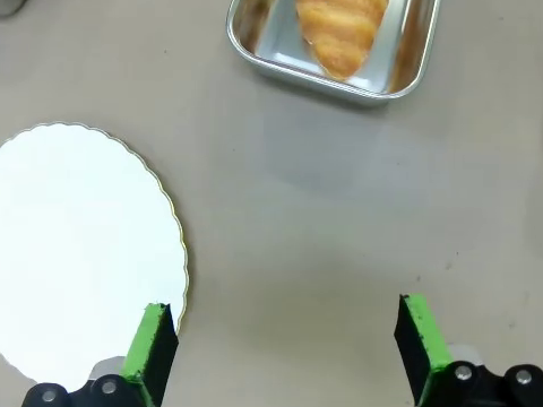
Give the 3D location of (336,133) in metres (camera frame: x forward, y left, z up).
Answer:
(0.290, -0.047, 0.050)

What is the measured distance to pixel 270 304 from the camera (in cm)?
29.3

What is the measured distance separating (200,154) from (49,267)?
157 millimetres

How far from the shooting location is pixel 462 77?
284 millimetres

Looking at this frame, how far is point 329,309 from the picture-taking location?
0.291m

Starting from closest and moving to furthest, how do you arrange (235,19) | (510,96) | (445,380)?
1. (445,380)
2. (235,19)
3. (510,96)

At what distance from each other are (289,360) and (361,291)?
7.5 centimetres

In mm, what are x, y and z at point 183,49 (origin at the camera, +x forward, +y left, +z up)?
(297, 68, 120)

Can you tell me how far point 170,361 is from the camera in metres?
0.123

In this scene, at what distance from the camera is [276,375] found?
0.961 feet

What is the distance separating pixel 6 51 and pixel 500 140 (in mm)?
438

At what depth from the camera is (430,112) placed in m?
0.286

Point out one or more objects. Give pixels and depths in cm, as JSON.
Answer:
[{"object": "steel tray", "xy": [416, 43], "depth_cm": 25.6}]

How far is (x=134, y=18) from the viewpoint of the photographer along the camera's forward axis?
0.981 feet

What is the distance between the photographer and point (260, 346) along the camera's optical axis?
0.963 feet

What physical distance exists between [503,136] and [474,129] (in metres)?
0.027

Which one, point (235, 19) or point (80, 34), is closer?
point (235, 19)

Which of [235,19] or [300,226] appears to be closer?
[235,19]
